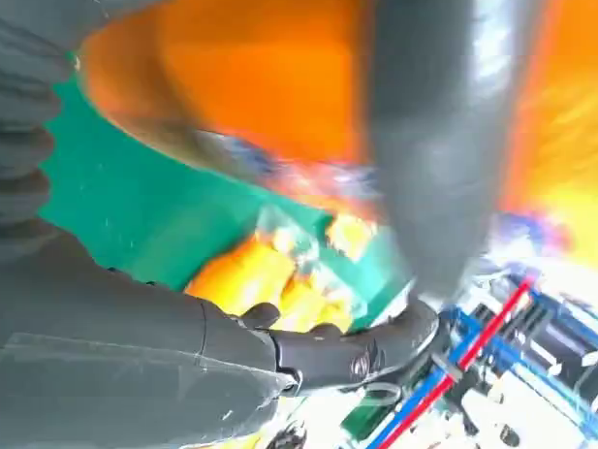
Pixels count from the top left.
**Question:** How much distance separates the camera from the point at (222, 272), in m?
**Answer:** 0.427

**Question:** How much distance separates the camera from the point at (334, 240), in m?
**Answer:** 0.526

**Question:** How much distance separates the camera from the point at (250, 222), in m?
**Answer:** 0.448

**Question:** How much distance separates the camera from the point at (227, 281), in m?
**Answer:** 0.425

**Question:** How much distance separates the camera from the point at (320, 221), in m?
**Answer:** 0.530

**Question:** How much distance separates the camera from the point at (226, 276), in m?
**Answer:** 0.426

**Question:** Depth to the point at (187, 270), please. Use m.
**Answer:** 0.424

